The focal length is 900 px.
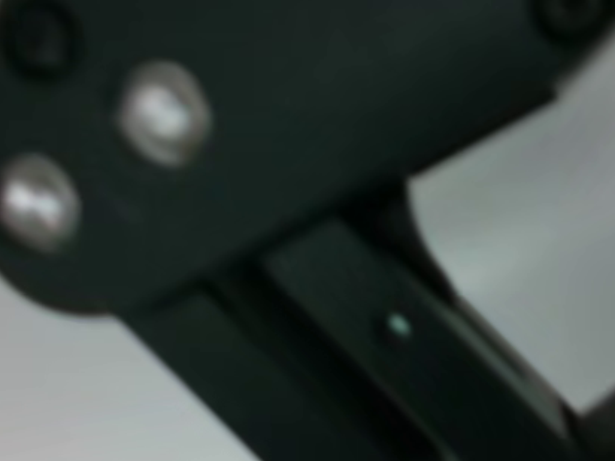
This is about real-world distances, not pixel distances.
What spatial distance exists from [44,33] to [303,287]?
0.026 metres

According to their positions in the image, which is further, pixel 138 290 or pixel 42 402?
pixel 42 402

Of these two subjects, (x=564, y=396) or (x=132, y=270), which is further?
(x=564, y=396)

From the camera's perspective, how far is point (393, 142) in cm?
6.3

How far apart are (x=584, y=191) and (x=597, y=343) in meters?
0.033

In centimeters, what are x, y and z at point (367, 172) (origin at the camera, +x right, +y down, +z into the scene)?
(0.4, -0.4, 6.4)

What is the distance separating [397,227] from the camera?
78mm

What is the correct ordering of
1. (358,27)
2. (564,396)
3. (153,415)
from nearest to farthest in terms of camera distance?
(358,27) → (564,396) → (153,415)

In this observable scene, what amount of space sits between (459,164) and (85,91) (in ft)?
0.467

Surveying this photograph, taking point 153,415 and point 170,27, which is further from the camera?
point 153,415

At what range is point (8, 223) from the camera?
6.9 centimetres

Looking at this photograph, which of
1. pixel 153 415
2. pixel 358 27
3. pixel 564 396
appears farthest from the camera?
pixel 153 415

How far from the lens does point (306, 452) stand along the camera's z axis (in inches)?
2.82

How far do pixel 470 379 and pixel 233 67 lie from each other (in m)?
0.030

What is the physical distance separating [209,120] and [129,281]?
14mm

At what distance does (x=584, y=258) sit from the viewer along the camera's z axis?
0.190m

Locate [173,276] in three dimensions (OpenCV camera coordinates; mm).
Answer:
(-10, 3, 68)

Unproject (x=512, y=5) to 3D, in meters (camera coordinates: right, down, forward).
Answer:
(0.013, -0.015, 0.059)

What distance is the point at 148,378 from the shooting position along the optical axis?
0.219 m

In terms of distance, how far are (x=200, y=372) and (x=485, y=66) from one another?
0.106 ft

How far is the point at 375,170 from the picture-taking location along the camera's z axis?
63 millimetres

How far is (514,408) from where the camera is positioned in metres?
0.070

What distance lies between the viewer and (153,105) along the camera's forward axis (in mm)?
65
